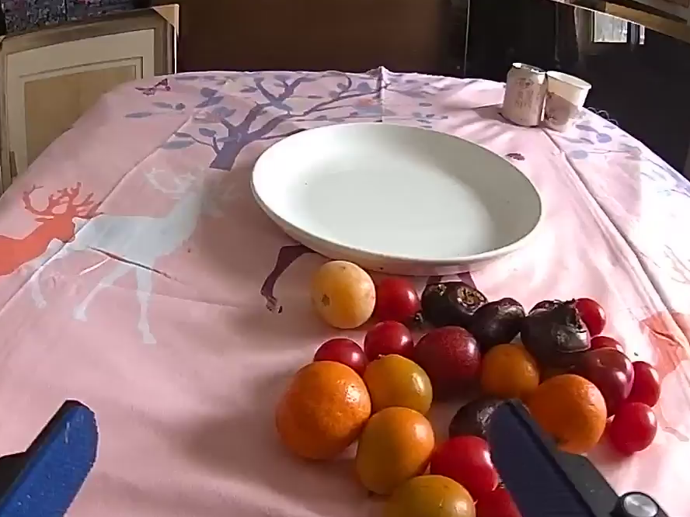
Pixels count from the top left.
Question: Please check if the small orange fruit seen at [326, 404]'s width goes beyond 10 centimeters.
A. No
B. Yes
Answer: A.

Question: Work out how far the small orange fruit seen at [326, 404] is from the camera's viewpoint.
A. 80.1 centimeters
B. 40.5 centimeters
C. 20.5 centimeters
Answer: C.

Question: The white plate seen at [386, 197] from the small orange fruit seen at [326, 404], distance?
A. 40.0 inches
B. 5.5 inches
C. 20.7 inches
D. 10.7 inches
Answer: D.

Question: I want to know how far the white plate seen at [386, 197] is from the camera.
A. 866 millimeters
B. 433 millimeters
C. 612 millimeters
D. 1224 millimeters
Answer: B.

